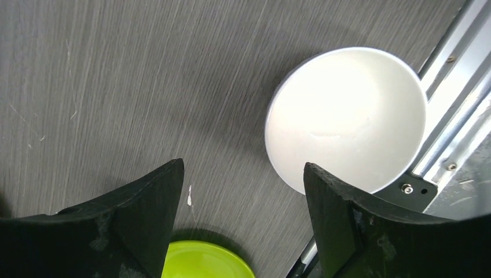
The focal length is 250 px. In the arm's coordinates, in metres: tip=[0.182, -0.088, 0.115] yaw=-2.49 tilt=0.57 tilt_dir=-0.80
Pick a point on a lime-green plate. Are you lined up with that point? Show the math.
Lime-green plate: pixel (197, 259)
Going straight down, the gripper lands at: (251, 123)
Error right in the image ≈ -0.064 m
Error up in the image ≈ -0.169 m
Image right, in the arm's axes = (cos(yaw), sin(yaw)) = (cos(-2.49), sin(-2.49)) = (-0.795, -0.606)
Image up, in the arm's axes = (-sin(yaw), cos(yaw)) = (0.606, -0.795)
Move = error right × image right + error up × image up = -0.064 × (-0.795, -0.606) + (-0.169) × (0.606, -0.795) = (-0.052, 0.173) m
Target = tip + move = (0.182, -0.088) + (-0.052, 0.173) = (0.130, 0.085) m
Length of the move = √((-0.052)² + 0.173²) = 0.181 m
Lined up (within 0.02 m)? 0.181 ≥ 0.02, so no
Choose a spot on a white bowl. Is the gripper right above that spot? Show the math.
White bowl: pixel (347, 113)
Going straight down, the gripper lands at: (251, 123)
Error right in the image ≈ 0.086 m
Error up in the image ≈ 0.016 m
Image right, in the arm's axes = (cos(yaw), sin(yaw)) = (cos(-2.49), sin(-2.49)) = (-0.795, -0.606)
Image up, in the arm's axes = (-sin(yaw), cos(yaw)) = (0.606, -0.795)
Move = error right × image right + error up × image up = 0.086 × (-0.795, -0.606) + 0.016 × (0.606, -0.795) = (-0.059, -0.065) m
Target = tip + move = (0.182, -0.088) + (-0.059, -0.065) = (0.123, -0.153) m
Length of the move = √((-0.059)² + (-0.065)²) = 0.088 m
Lined up (within 0.02 m)? 0.088 ≥ 0.02, so no
